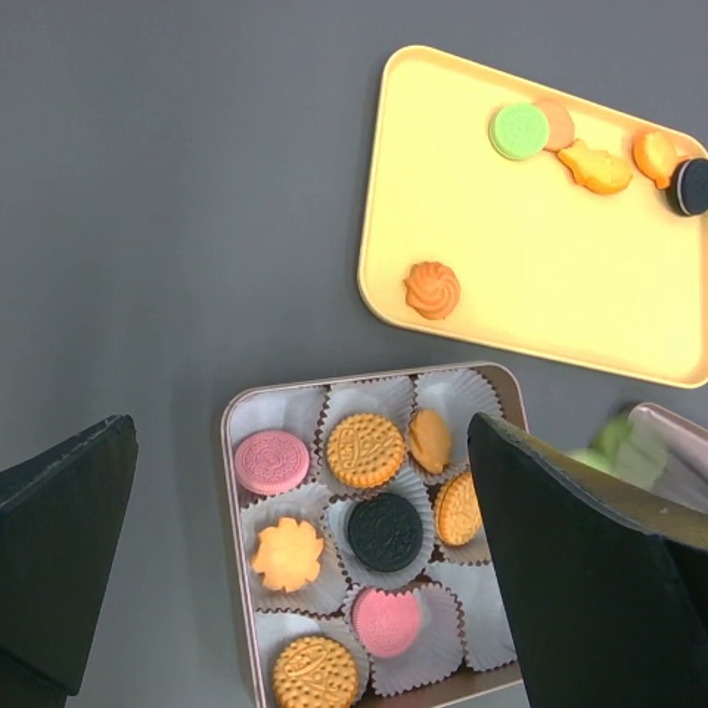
Since the orange waffle cookie at [316, 671] won't move, the green cookie at [519, 129] must go to the left in the image to meet it.
For the green cookie at [519, 129] to get to the round orange cookie at [366, 443], it must be dragged across the image to the left.
In image terms, the vertical direction the orange waffle cookie at [316, 671] must move to reach the green cookie at [519, 129] is up.
In this shot, the vertical image direction of the round orange cookie at [366, 443] with respect to the orange waffle cookie at [316, 671] is up.
